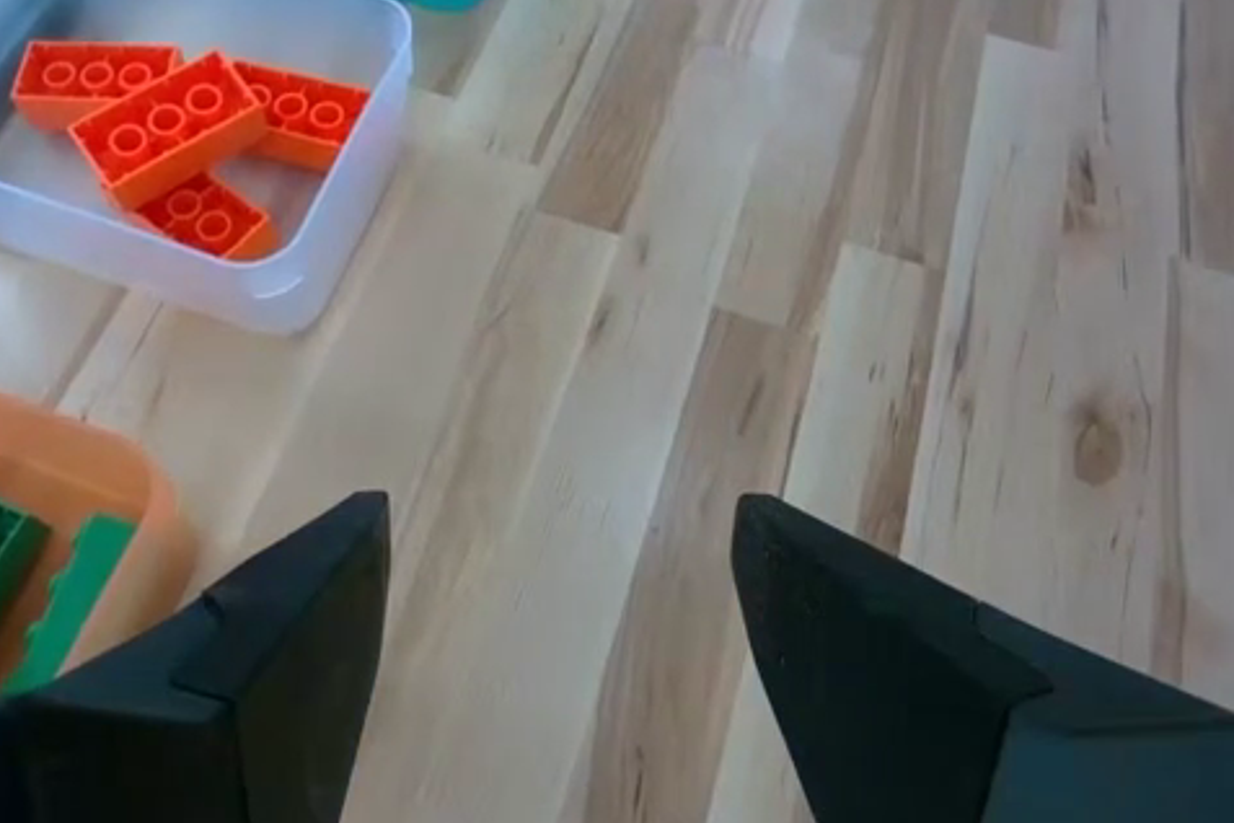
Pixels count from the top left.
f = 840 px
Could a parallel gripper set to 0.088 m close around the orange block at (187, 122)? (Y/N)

Y

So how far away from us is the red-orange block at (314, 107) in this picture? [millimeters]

about 336 mm

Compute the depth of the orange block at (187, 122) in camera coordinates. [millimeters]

about 317 mm

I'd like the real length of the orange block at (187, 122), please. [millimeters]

about 65 mm

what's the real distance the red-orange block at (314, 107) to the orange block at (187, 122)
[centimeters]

about 5.0 cm

